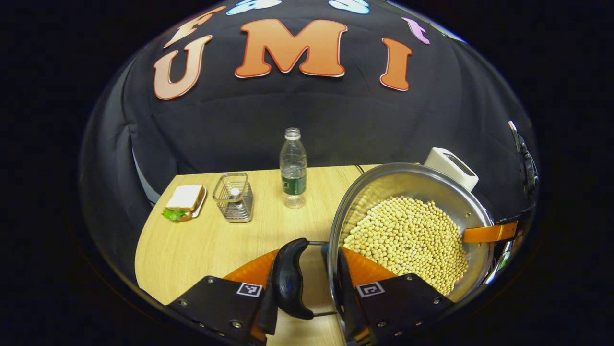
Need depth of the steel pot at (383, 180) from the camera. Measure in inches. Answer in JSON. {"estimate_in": 7}
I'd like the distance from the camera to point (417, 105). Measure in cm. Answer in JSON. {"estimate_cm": 44}
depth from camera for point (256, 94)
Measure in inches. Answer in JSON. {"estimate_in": 15}
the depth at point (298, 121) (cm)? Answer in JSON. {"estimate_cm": 47}
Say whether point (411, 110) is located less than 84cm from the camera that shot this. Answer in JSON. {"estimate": true}
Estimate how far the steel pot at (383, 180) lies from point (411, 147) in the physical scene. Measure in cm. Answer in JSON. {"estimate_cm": 58}
